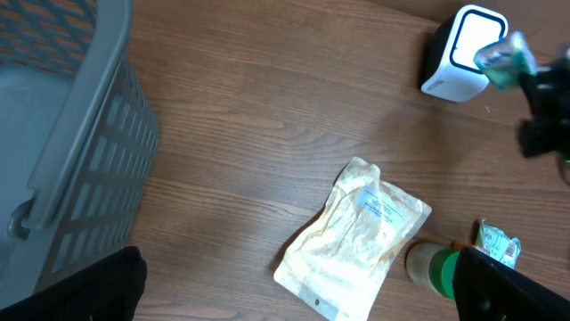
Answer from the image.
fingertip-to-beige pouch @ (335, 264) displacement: right by 0.070 meters, down by 0.240 meters, forward by 0.234 meters
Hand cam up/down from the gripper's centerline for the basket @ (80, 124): up
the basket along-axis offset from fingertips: 0.079 meters
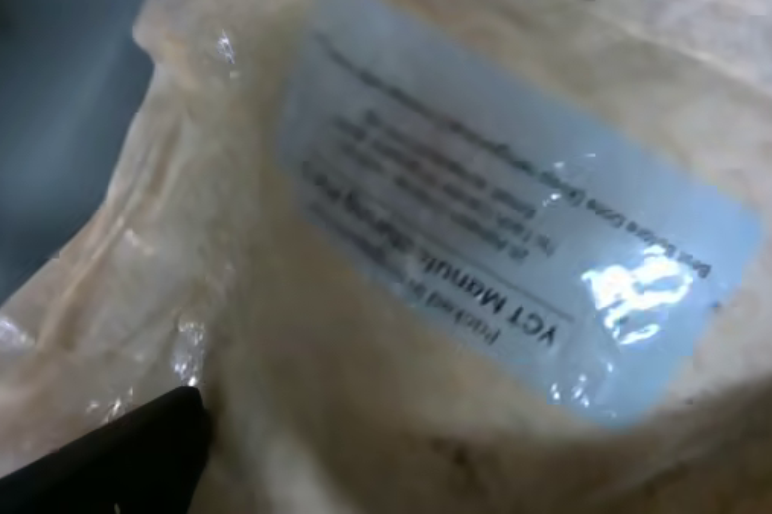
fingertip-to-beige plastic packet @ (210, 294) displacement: left by 0.049 meters, up by 0.018 meters, forward by 0.016 meters
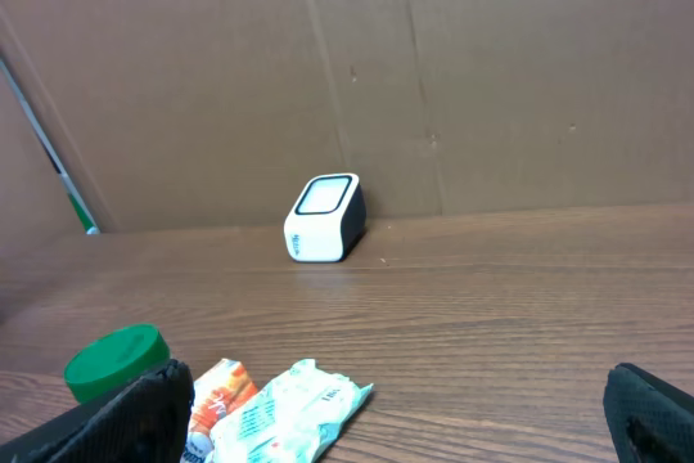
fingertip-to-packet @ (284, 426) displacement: left by 0.090 meters, down by 0.183 meters, forward by 0.141 meters
